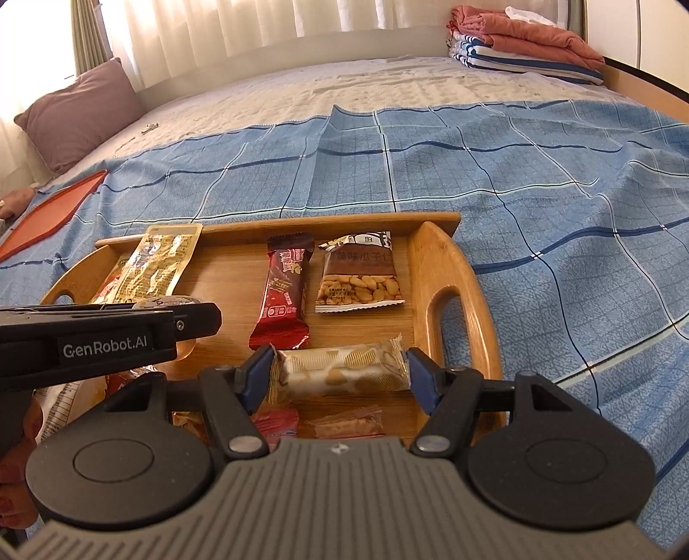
- Check: the point at (208, 229) nearer than 17 centimeters to camera? Return a boolean.
- false
- I'm wondering how far the point at (218, 63) is from the point at (208, 229). No need to be exact.
- The distance is about 140 centimeters.
- How far is the point at (138, 116) from the point at (301, 140)? No need to be exact.
- I get 141 centimeters.
